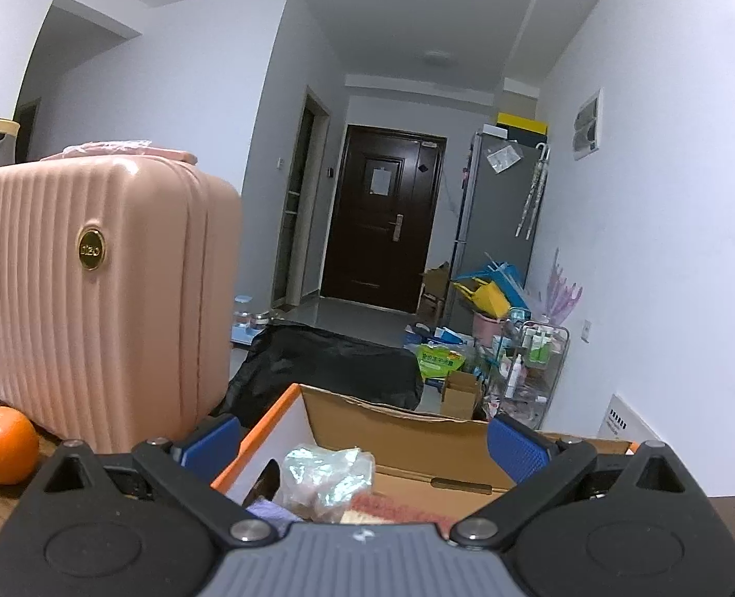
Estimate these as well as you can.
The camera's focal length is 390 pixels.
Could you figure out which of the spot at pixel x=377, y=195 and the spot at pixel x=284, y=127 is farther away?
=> spot at pixel x=377, y=195
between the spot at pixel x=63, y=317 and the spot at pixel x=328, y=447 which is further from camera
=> spot at pixel x=328, y=447
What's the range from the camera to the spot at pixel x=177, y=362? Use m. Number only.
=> 0.25
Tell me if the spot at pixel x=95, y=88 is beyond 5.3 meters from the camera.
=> no
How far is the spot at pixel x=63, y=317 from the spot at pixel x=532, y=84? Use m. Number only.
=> 3.74
